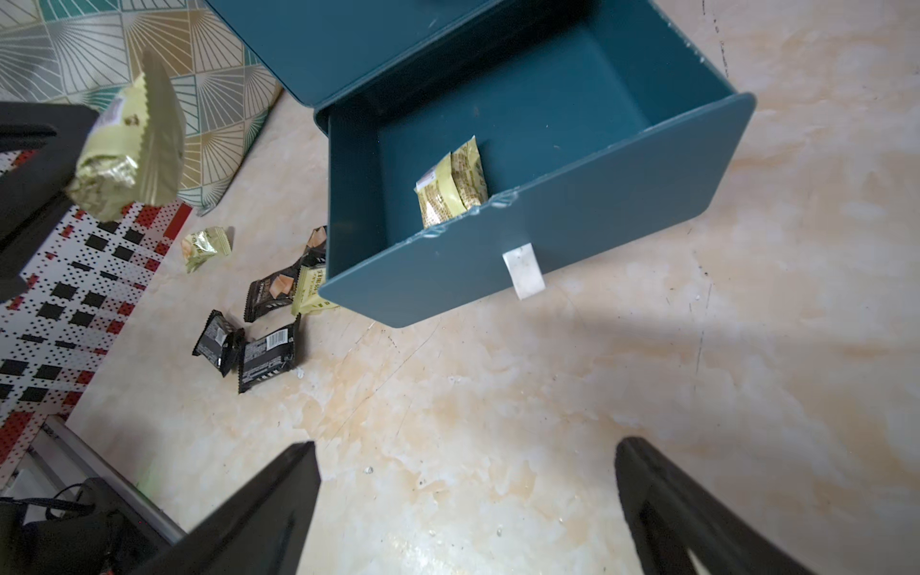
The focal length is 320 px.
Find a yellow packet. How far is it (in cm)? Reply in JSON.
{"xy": [129, 164], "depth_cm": 12.1}
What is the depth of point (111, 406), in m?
0.435
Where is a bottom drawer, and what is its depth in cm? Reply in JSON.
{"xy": [605, 120], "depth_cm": 20.2}
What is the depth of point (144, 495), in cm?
34.4
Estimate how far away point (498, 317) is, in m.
0.266
